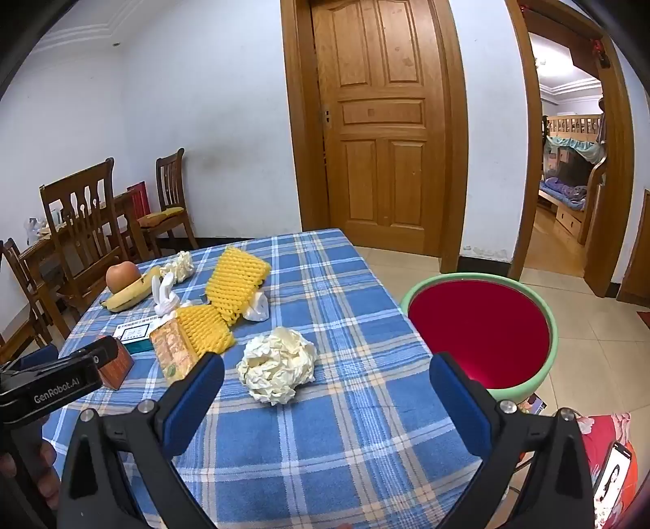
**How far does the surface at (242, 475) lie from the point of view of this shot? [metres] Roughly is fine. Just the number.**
0.13

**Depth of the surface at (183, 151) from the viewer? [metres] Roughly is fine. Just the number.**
1.53

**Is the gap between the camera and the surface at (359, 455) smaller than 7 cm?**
No

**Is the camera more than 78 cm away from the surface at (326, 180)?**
Yes

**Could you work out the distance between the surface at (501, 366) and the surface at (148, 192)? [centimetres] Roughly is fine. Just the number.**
275

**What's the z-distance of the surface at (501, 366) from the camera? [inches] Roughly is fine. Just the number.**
14

